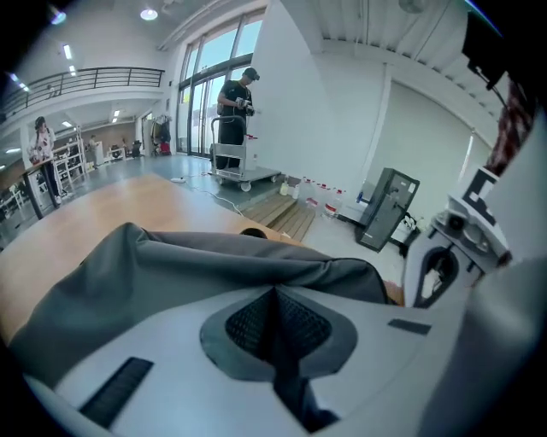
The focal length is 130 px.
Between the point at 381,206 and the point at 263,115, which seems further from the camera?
the point at 263,115

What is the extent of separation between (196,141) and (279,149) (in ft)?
9.90

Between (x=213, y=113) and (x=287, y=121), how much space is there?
2372mm

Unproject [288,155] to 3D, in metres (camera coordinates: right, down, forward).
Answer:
(0.289, -1.123, 2.096)

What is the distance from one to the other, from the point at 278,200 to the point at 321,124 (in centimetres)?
139.3

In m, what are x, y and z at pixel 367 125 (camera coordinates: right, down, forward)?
(1.379, -1.367, 1.337)

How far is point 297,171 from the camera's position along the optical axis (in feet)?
6.99

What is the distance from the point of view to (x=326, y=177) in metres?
1.95

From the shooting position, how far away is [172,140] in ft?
11.33

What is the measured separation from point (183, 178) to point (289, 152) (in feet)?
5.93

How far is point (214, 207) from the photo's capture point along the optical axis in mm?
280

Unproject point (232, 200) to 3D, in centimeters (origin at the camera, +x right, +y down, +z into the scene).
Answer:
(-45.1, -22.4, 140.9)

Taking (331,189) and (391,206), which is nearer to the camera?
(391,206)

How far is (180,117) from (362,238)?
19.730 feet

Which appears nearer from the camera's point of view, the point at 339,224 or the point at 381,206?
the point at 381,206

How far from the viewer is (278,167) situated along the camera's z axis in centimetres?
227.0

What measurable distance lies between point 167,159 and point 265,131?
3.06 m

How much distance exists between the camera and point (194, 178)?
1.81 meters

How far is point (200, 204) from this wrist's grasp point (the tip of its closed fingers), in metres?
0.27

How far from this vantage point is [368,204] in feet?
5.46

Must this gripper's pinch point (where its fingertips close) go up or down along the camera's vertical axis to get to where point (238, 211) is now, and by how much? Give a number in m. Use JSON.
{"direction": "up", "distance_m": 0.141}

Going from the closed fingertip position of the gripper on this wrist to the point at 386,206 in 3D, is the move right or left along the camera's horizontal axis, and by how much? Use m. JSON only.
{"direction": "right", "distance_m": 1.397}

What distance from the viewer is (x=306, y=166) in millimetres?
2024

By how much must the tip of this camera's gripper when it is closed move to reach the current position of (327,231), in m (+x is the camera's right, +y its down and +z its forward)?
(0.759, 0.110, 1.566)

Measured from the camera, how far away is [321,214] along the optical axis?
2006mm
